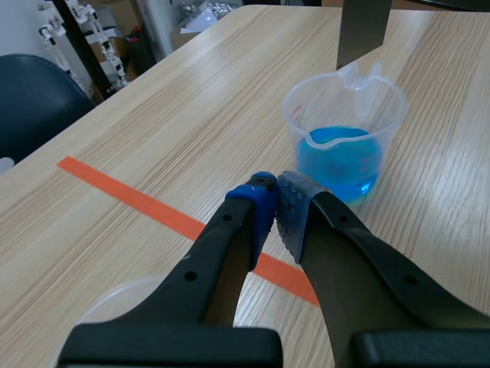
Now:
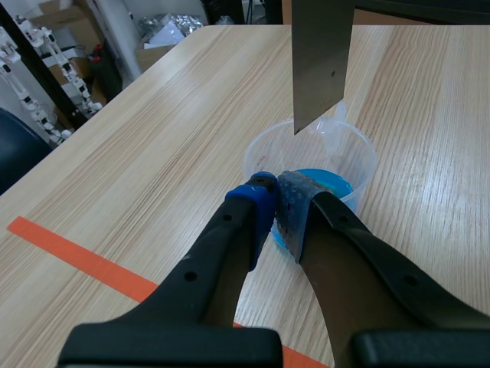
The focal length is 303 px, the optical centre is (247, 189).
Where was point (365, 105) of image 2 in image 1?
[398, 81]
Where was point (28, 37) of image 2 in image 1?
[74, 13]
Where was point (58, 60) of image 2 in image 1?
[99, 38]
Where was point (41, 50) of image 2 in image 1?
[85, 28]
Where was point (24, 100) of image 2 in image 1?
[66, 72]
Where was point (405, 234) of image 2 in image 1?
[426, 191]
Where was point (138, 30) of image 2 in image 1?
[175, 15]
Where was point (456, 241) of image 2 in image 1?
[475, 201]
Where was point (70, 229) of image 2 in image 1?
[113, 169]
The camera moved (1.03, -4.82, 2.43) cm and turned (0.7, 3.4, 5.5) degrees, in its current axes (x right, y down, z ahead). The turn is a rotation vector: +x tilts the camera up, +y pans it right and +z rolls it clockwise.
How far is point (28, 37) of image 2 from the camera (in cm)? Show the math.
In image 1: (74, 13)
Lens distortion: small
With the camera's turn undone = (74, 13) rotated by (-0.7, -3.4, -5.5) degrees = (34, 30)
Parallax in y = 30 - 37 = -7 px, too small to triangulate
Depth: about 151.3 cm
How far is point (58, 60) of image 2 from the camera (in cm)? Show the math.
In image 1: (99, 38)
Lens distortion: small
With the camera's turn undone = (99, 38) rotated by (-0.7, -3.4, -5.5) degrees = (63, 54)
Parallax in y = 54 - 60 = -6 px, too small to triangulate
Depth: about 172.5 cm
